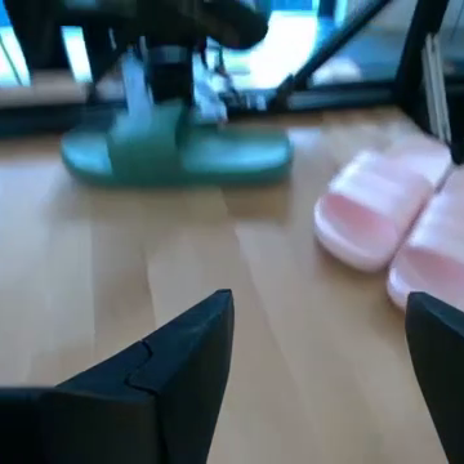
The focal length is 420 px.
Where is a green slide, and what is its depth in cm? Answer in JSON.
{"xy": [159, 150], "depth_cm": 45.1}
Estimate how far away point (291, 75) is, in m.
0.585
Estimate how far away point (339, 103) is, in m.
0.644
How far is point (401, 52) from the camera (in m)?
0.664
